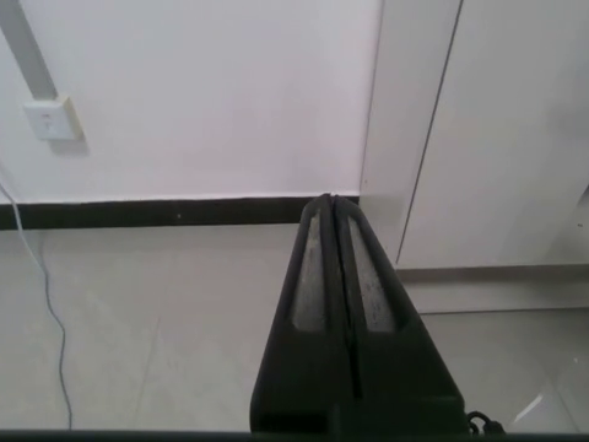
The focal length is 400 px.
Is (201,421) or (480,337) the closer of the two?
(201,421)

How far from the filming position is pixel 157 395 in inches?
26.60

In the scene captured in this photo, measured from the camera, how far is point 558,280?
2.712 feet

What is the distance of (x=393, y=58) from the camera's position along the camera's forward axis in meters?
0.617

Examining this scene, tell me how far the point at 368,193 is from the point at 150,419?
0.571 m

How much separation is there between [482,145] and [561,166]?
139 millimetres

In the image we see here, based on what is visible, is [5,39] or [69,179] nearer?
[5,39]

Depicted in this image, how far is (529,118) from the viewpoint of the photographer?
0.510 metres

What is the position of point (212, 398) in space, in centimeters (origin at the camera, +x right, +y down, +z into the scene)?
(-14.1, 30.3, 67.4)

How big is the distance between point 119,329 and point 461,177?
662mm

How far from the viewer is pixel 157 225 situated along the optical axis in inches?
36.38

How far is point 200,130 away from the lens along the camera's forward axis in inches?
31.39

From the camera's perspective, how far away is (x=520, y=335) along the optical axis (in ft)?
2.549

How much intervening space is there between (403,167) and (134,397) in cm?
58.4

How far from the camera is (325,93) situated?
0.765 m

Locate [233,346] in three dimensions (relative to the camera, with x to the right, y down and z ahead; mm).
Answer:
(-115, 235, 740)

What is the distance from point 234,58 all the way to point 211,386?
0.581m

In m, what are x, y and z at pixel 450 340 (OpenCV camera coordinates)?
(0.302, 0.232, 0.763)

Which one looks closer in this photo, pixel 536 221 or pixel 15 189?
pixel 536 221

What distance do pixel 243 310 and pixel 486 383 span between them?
0.472 meters

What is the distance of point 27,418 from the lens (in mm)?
644
